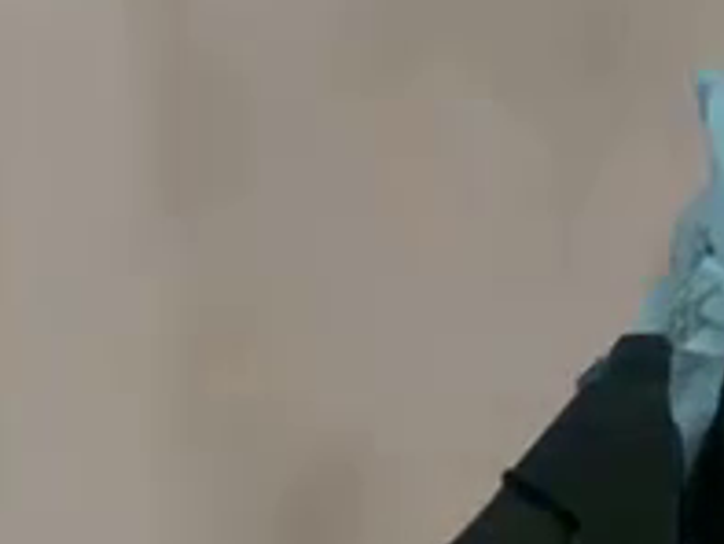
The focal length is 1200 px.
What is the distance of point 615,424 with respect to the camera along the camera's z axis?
84mm

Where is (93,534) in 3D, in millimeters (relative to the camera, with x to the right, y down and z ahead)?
(-54, 53, 262)

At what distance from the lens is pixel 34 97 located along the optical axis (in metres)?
0.295

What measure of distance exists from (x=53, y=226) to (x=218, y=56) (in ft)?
0.178

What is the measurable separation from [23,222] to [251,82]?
6.0cm

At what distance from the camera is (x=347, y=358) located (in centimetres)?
26.6

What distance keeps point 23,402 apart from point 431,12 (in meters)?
0.127

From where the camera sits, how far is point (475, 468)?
10.04 inches

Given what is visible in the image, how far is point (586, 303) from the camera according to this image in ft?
0.859

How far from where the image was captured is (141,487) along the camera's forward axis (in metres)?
0.264

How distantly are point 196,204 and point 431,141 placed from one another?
55 mm

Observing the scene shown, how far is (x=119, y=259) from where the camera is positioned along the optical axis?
0.280 metres

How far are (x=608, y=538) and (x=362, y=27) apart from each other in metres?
0.234

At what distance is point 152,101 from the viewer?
0.291 meters

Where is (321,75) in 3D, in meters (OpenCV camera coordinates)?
(-0.009, -0.047, 0.287)

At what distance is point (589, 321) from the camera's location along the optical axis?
0.855 feet

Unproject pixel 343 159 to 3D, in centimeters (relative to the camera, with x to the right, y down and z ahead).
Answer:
(-0.3, -2.6, 28.0)

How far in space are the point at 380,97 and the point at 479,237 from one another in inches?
1.67
